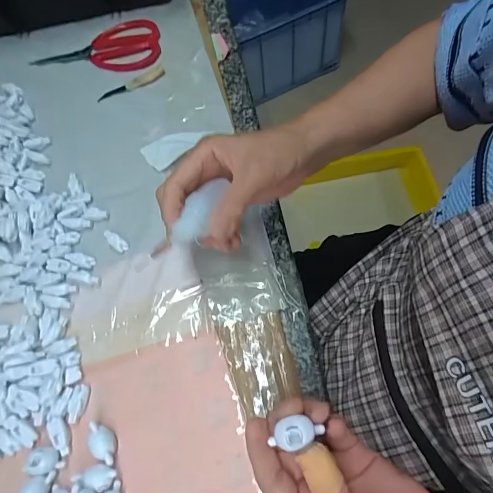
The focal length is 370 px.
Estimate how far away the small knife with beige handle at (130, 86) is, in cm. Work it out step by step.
Edge pixels: (98, 102), (164, 69)
Real size across the view ≈ 8.8 cm
Size in the image = sqrt((164 - 98)^2 + (102 - 69)^2) = 74 px
Depth = focal length * real size / size in the image = 370 * 8.8 / 74 = 44.0 cm
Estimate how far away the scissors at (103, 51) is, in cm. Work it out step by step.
Edge pixels: (31, 65), (155, 23)
Real size across the view ≈ 16.6 cm
Size in the image = sqrt((155 - 31)^2 + (65 - 23)^2) = 131 px
Depth = focal length * real size / size in the image = 370 * 16.6 / 131 = 46.9 cm
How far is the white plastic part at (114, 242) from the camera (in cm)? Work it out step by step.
Edge pixels: (104, 232), (128, 251)
Real size across the view ≈ 3.0 cm
Size in the image = sqrt((128 - 104)^2 + (251 - 232)^2) = 31 px
Depth = focal length * real size / size in the image = 370 * 3.0 / 31 = 35.8 cm
